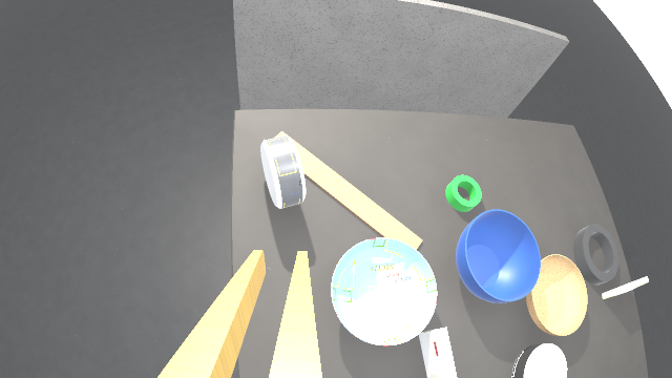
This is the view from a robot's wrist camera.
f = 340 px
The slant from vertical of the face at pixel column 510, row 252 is 37°.
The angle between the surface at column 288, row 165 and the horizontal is 20°.
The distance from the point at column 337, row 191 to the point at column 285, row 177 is 10cm.
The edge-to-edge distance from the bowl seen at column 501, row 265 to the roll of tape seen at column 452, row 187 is 3cm.
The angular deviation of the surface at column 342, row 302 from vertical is 42°.
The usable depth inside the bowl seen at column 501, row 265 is 6cm.
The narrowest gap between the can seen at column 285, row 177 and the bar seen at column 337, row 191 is 1cm.
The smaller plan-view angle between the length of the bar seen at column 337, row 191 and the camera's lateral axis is 38°.
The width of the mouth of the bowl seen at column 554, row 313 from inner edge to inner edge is 12cm.
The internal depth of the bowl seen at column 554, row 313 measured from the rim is 3cm.
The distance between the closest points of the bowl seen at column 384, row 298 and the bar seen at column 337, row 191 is 3cm.
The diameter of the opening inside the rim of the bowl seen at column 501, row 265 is 12cm.
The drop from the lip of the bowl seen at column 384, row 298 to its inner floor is 4cm.
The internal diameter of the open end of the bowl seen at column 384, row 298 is 12cm.
